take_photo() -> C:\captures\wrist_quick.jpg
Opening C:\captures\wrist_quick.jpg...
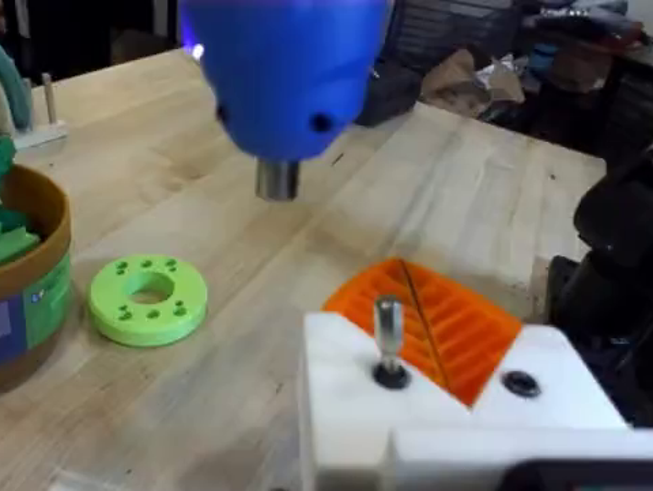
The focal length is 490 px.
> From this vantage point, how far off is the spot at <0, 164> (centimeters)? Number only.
30.8
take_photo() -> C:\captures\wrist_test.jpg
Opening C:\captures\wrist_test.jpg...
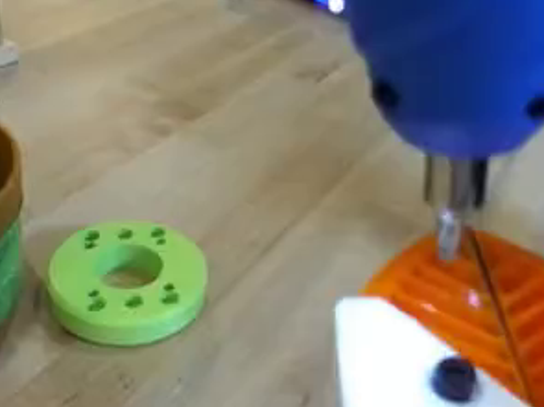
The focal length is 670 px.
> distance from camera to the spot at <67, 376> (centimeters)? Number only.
34.1
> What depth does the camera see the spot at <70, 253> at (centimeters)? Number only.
38.7
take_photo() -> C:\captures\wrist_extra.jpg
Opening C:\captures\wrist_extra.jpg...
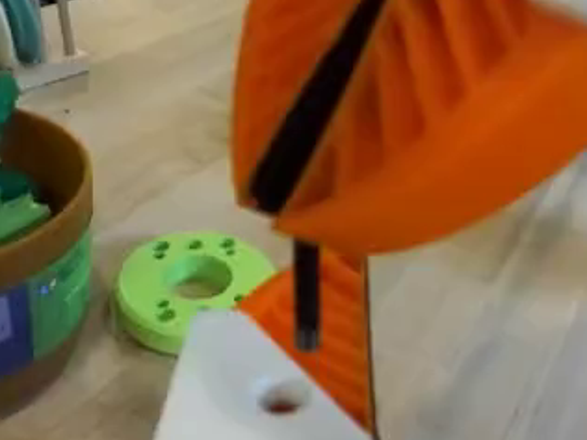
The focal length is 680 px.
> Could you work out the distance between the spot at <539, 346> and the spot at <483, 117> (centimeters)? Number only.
32.6
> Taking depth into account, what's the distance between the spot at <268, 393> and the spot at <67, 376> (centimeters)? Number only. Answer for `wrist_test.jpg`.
10.1
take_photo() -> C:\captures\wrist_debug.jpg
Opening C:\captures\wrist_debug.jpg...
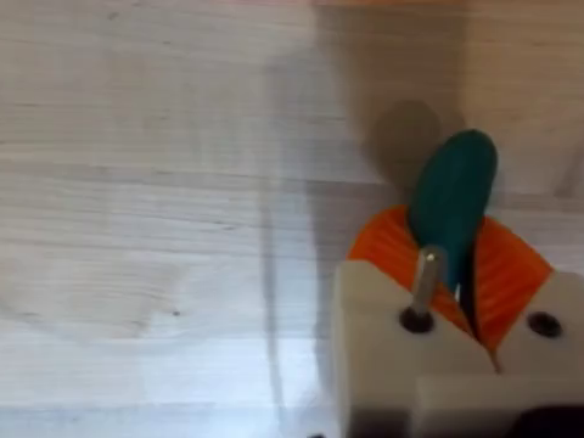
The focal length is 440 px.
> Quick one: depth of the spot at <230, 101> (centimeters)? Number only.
18.4
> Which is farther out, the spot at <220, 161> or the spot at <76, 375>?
spot at <76, 375>
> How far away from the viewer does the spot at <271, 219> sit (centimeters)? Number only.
20.1
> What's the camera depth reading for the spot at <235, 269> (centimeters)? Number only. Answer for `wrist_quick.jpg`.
44.0
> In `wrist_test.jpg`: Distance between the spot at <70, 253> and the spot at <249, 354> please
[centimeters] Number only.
11.7
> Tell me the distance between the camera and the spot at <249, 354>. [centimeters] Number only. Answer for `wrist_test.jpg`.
36.7
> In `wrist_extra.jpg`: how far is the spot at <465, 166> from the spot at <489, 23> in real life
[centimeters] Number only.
2.3
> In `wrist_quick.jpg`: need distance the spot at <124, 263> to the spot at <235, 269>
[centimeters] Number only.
9.8
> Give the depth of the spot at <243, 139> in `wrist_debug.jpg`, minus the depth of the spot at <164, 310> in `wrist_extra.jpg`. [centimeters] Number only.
-17.8
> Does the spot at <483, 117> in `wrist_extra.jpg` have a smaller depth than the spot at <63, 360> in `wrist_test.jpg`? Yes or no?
yes
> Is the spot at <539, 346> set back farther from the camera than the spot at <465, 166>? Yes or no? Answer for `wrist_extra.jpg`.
yes
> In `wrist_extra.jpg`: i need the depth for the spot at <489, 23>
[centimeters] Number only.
10.6
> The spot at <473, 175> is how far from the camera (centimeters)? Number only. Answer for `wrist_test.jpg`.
12.2
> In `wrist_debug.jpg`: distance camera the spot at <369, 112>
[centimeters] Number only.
18.3
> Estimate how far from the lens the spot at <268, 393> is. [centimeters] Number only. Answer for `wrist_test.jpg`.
34.6
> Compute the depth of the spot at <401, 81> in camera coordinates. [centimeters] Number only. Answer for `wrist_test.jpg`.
10.9
